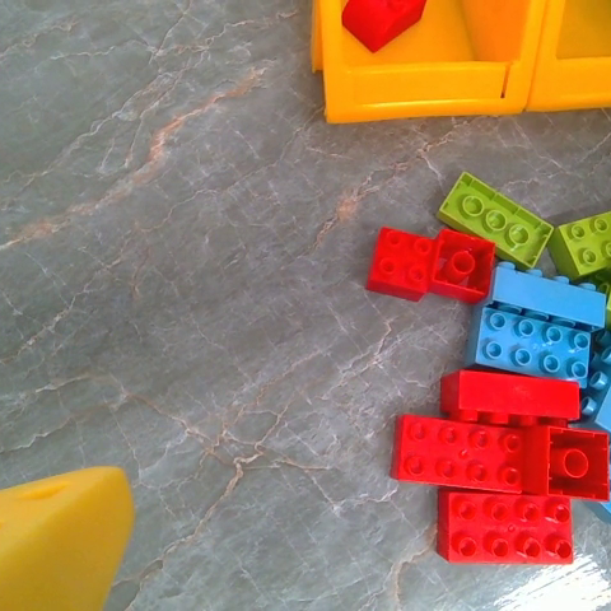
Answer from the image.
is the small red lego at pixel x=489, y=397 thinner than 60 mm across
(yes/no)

yes

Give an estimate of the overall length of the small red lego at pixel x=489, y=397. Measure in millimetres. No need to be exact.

69 mm

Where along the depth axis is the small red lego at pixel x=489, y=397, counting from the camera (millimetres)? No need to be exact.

245 mm

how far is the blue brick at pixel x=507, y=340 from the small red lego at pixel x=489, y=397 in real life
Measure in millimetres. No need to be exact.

38 mm

